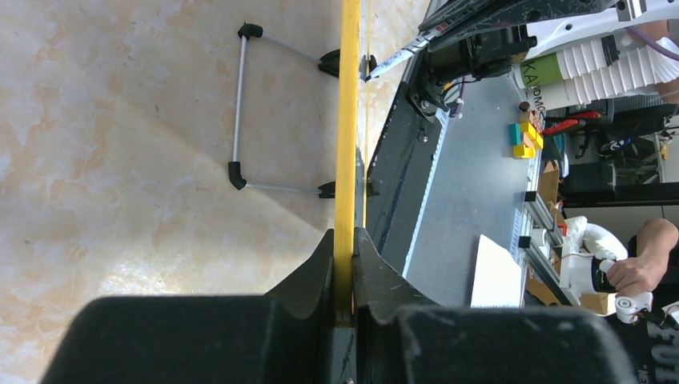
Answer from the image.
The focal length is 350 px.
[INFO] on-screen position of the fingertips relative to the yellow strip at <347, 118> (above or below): Below.
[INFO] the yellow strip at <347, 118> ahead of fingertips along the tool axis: 13 millimetres.
